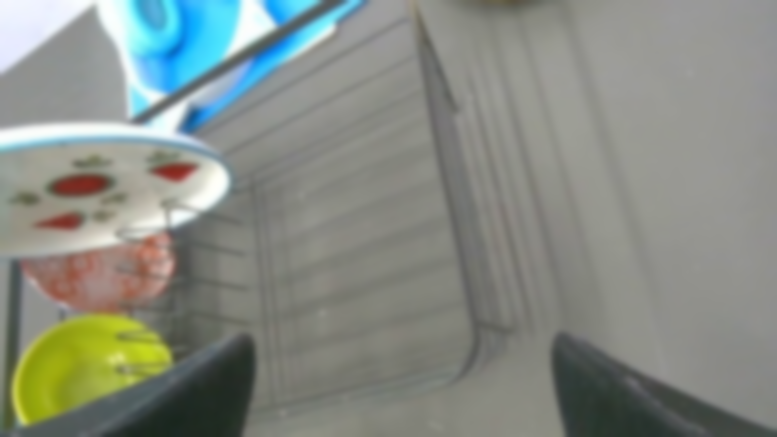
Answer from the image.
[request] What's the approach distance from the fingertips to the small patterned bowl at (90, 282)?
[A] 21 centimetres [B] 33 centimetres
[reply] [A] 21 centimetres
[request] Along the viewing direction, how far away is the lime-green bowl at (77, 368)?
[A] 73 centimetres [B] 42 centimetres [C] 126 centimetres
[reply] [B] 42 centimetres
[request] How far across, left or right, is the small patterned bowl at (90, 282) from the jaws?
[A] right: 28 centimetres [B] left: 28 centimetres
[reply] [B] left: 28 centimetres
